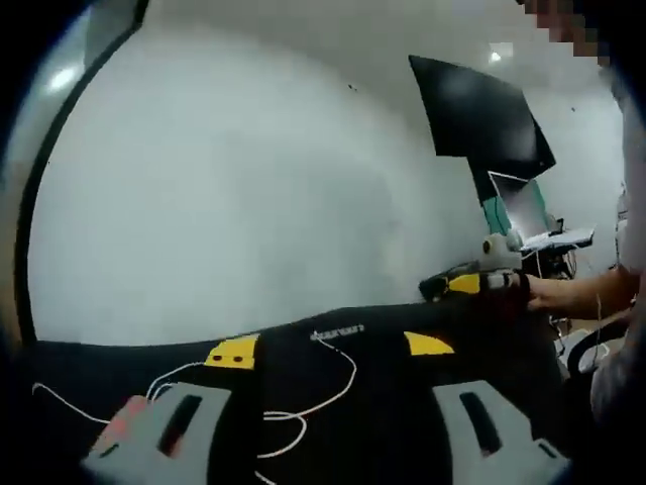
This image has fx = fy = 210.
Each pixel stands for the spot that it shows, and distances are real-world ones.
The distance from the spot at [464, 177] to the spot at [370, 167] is two hundred thirty-one centimetres.
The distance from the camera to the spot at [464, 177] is two hundred sixty centimetres.
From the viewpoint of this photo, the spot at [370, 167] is one hundred twenty-three centimetres away.
